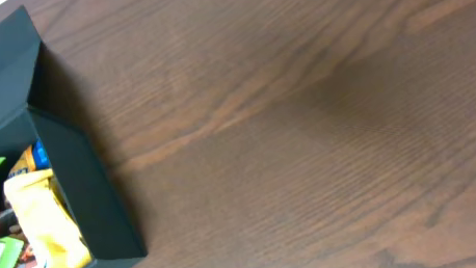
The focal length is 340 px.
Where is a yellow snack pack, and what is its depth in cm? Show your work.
Position in the image: (49, 226)
Edges: (25, 235), (69, 215)
Span in pixels = √((69 - 25)² + (235 - 215)²) = 48 px
Physical span ≈ 4.5 cm
Distance = focal length × physical span / span in pixels = 340 × 4.5 / 48 = 31.9 cm
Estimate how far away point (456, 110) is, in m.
0.31
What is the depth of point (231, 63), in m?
0.38
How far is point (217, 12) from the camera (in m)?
0.40
